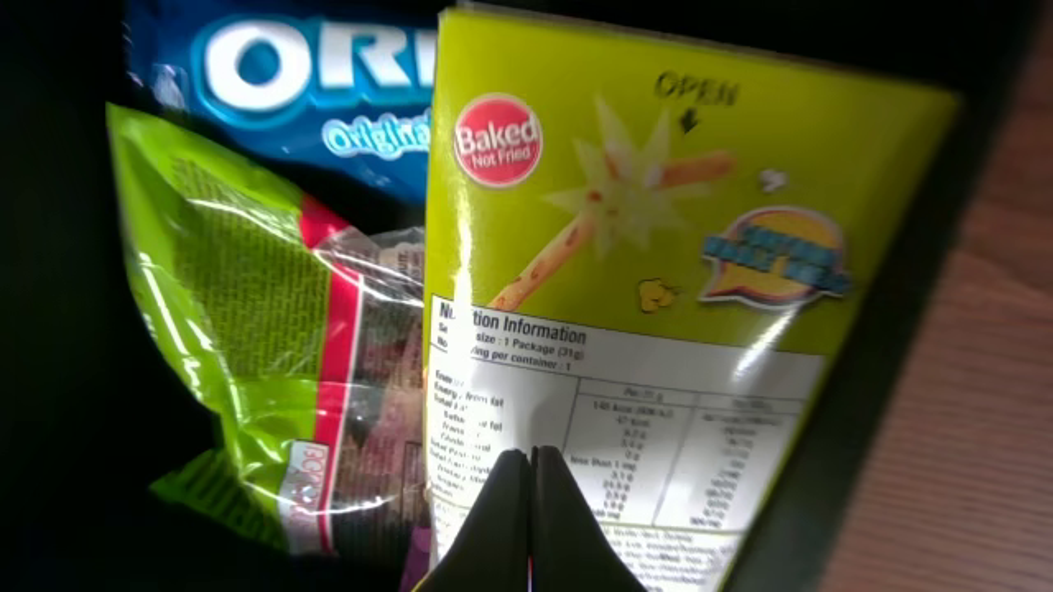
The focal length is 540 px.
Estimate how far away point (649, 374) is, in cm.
9.8
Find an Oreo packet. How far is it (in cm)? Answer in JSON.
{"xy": [301, 74], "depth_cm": 12.5}
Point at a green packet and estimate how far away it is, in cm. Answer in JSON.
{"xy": [675, 178], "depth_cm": 8.4}
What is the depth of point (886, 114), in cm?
7.9
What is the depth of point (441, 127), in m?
0.09
